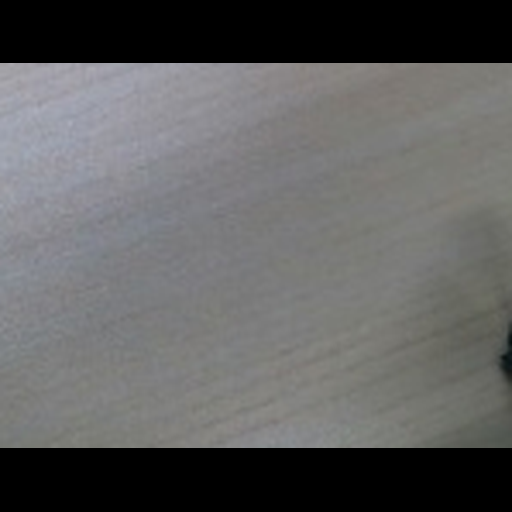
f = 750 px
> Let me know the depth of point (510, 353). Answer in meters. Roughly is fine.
Approximately 0.11m
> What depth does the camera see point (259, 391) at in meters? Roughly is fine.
Approximately 0.10m
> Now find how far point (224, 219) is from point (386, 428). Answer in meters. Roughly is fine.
Approximately 0.03m
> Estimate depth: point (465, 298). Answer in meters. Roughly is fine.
Approximately 0.11m
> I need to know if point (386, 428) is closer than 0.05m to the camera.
No
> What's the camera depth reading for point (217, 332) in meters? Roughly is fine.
Approximately 0.10m
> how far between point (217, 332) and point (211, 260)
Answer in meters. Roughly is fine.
Approximately 0.01m
